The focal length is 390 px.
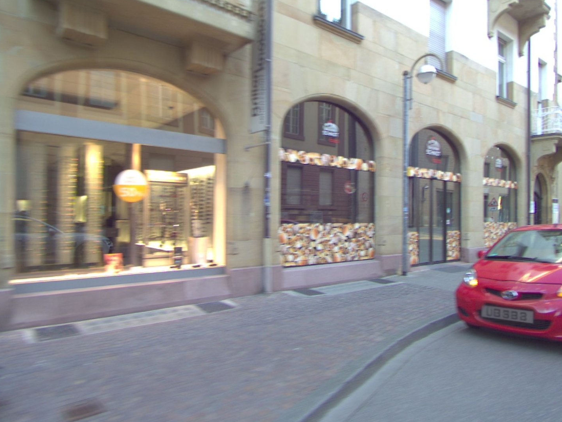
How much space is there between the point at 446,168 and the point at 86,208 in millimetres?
10340

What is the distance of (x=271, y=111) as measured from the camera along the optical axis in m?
7.02

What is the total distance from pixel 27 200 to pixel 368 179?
7010 millimetres

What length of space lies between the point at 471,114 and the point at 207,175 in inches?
342

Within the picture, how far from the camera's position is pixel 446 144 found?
39.7ft

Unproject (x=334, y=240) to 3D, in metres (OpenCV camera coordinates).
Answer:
(1.15, 0.61, 8.49)

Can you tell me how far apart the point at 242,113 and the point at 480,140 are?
9.02 meters

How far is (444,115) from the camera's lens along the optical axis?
11081 millimetres

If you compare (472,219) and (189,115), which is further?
(472,219)

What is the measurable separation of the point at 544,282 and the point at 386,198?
4.78m

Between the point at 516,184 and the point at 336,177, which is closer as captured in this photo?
the point at 516,184

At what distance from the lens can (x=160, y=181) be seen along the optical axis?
655cm

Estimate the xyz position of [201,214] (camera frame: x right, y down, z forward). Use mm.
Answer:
(-1654, 70, 7983)

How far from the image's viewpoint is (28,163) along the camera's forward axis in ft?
16.5

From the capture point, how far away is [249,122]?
21.8 ft

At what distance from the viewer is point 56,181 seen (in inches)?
210

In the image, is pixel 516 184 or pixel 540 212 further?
pixel 540 212

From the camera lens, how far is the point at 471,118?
12057 mm

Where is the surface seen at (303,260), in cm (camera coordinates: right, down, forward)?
(44, 97, 795)

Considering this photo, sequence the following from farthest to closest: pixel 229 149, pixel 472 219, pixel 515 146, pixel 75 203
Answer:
pixel 75 203, pixel 515 146, pixel 472 219, pixel 229 149

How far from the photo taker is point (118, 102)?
7583 millimetres

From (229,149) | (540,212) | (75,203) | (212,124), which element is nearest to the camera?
(229,149)

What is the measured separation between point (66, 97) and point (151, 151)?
2.82m
